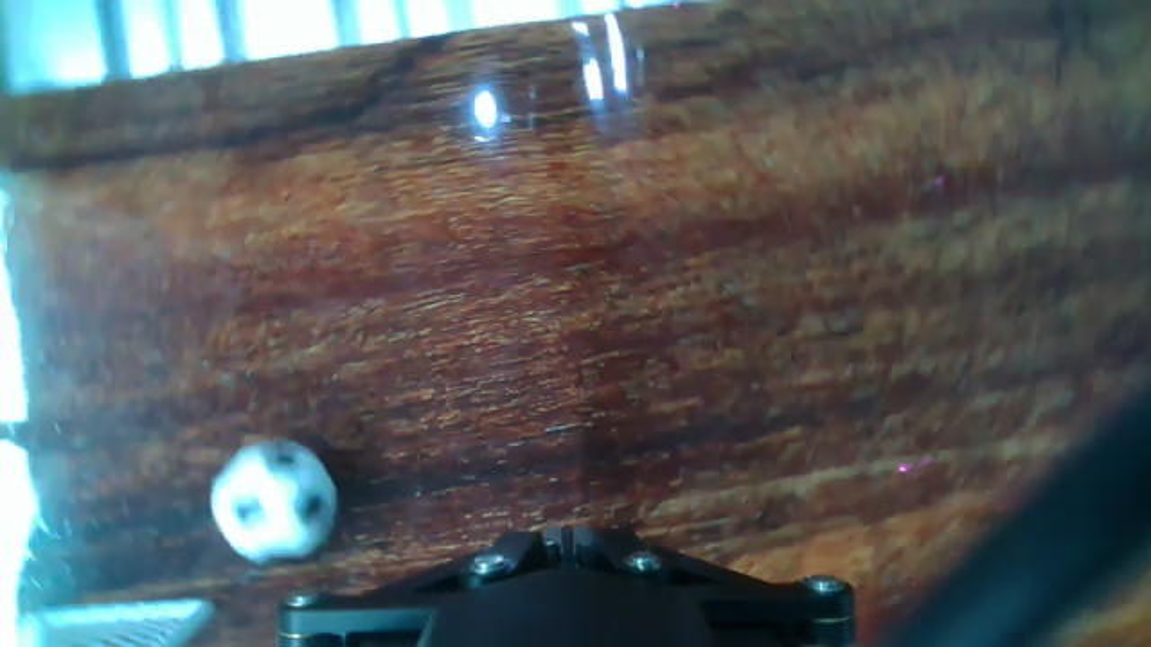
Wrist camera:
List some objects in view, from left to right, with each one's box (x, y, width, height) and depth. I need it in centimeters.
- white plastic object: [0, 440, 40, 205]; 26.4 cm
- white plastic object: [212, 440, 126, 123]; 25.4 cm

